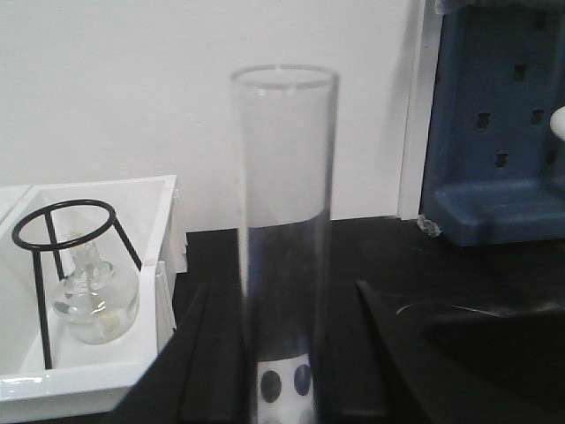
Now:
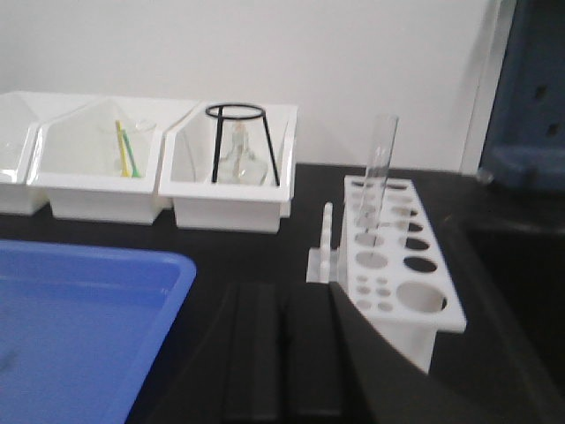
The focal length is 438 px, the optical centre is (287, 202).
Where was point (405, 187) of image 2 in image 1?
hidden
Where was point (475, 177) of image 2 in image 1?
[417, 223]
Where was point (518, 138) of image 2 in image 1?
[462, 174]
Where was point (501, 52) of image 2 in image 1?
[432, 74]
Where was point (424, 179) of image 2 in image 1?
[359, 242]
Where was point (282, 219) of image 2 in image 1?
hidden
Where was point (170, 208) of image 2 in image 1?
out of view
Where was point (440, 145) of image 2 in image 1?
[371, 190]
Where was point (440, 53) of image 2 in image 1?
[357, 81]
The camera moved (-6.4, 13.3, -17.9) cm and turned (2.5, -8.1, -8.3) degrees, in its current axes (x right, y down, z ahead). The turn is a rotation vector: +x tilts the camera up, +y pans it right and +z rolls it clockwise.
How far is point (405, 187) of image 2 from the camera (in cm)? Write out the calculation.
Match in image 1: hidden, so can't triangulate
Estimated depth ≈ 45.1 cm
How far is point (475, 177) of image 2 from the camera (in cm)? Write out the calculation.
Match in image 1: (417, 223)
Lens distortion: small
Without the rotation = (417, 223) rotated by (-2.5, 8.1, 8.3) degrees = (482, 268)
Parallax in y = 268 - 177 = 91 px
Pixels from centre = 268 - 202 = 66 px
Depth = (focal length × move down - pixels from centre × move ahead) / parallax = (438 × 13.3 - 66 × (-17.9)) / 91 = (5825.4 - (-1181.4)) / 91 = 7006.8 / 91 = 77.0 cm
